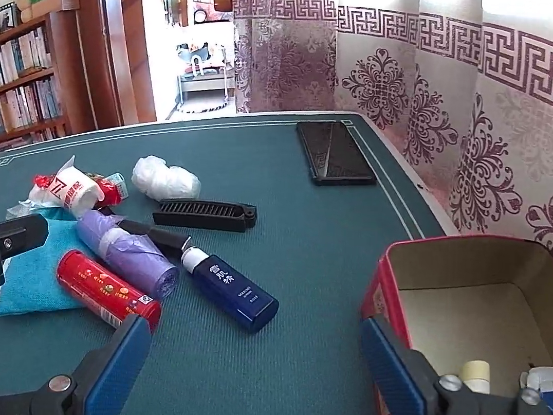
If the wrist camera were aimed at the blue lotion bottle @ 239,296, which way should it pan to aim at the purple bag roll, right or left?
left
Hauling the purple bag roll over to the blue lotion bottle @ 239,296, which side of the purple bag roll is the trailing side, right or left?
left
